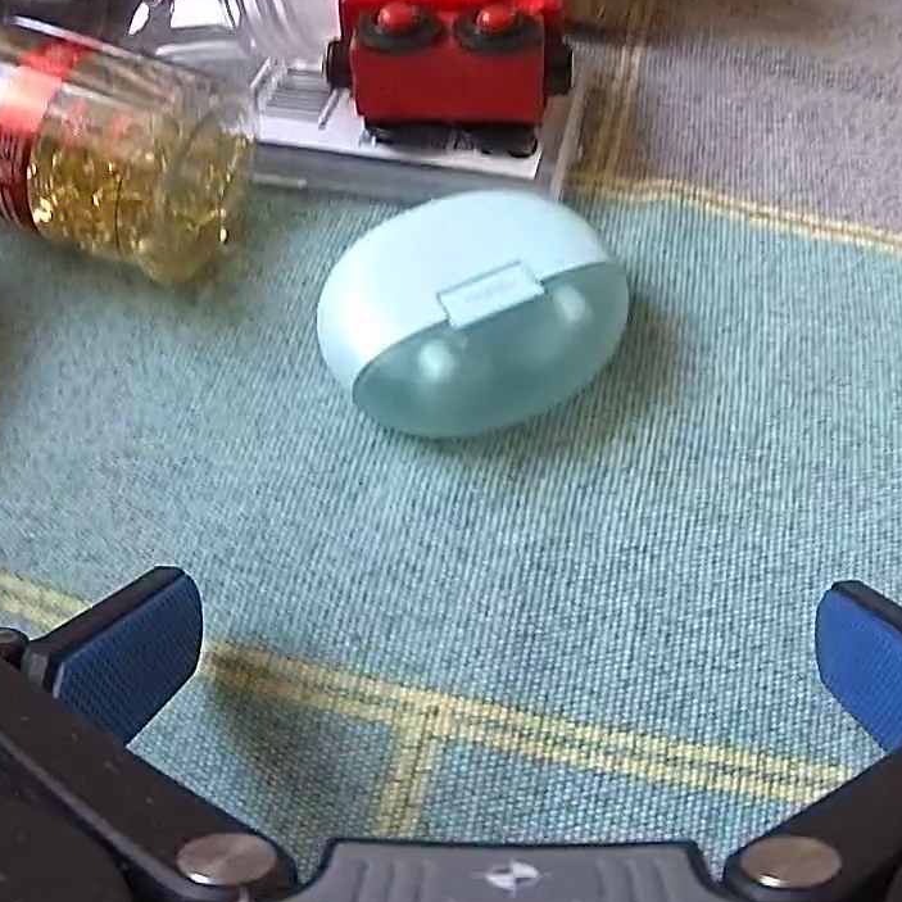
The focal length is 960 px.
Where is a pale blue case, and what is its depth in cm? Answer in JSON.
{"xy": [475, 317], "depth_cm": 16.7}
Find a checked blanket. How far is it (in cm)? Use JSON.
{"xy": [610, 510], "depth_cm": 17.1}
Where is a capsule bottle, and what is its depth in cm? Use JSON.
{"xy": [84, 137], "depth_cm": 17.2}
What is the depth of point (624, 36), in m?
0.256
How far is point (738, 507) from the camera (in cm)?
17.2
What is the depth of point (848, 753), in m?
0.143
